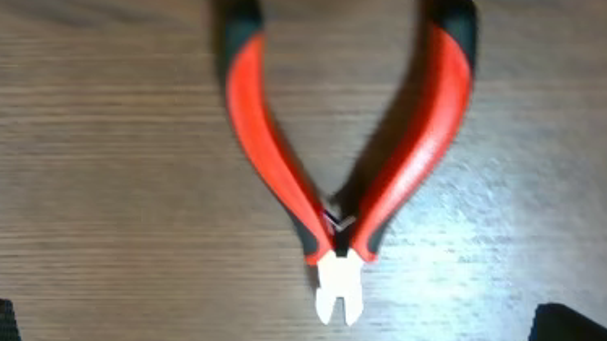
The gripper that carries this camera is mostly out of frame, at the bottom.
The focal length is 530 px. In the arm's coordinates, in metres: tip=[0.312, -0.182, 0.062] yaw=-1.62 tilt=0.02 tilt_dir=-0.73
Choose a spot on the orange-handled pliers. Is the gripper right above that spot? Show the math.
Orange-handled pliers: pixel (430, 132)
Where the gripper would land: (270, 173)
Gap right in the picture ≈ 0.044 m
Gap up in the picture ≈ 0.013 m
Picture right, in the arm's axes = (cos(yaw), sin(yaw)) = (cos(-1.62), sin(-1.62)) = (-0.049, -0.999)
Picture up, in the arm's axes = (-sin(yaw), cos(yaw)) = (0.999, -0.049)
Move = gap right × picture right + gap up × picture up = 0.044 × (-0.049, -0.999) + 0.013 × (0.999, -0.049) = (0.011, -0.045) m
Goal = tip + move = (0.312, -0.182) + (0.011, -0.045) = (0.323, -0.227) m
Distance to move = √(0.011² + (-0.045)²) = 0.046 m
Lined up (within 0.02 m)? 0.046 ≥ 0.02, so no
